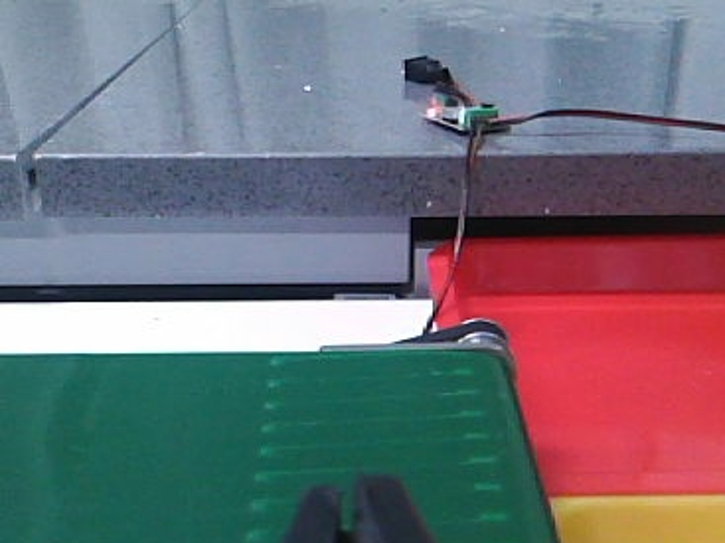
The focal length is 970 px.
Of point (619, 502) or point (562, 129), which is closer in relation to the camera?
point (619, 502)

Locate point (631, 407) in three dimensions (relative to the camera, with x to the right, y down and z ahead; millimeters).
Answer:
(133, 68, 486)

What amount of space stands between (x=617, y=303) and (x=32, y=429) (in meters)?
0.367

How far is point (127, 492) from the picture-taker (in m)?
0.314

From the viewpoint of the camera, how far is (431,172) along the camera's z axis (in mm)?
561

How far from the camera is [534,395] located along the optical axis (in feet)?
1.631

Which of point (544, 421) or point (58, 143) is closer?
point (544, 421)

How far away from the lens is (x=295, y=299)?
2.035 feet

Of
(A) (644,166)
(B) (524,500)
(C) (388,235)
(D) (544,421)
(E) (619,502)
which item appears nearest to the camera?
(B) (524,500)

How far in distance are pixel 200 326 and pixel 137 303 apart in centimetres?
5.6

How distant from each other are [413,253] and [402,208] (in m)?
0.043

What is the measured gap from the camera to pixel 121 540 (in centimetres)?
29.3

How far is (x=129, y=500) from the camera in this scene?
12.25 inches

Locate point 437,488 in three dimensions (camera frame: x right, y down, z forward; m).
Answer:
(0.024, 0.071, 0.315)

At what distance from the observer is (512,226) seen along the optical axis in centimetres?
59.5

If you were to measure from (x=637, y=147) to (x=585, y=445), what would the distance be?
0.194 meters

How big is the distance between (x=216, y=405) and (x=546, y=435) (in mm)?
177

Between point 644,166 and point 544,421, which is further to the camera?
point 644,166

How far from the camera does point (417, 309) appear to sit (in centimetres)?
59.1

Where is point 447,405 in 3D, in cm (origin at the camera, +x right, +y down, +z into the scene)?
(3.1, 5.0, 35.9)

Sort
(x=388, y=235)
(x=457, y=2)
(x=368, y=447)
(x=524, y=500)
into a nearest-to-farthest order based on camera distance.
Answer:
1. (x=524, y=500)
2. (x=368, y=447)
3. (x=388, y=235)
4. (x=457, y=2)

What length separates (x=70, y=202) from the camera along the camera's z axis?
22.34 inches
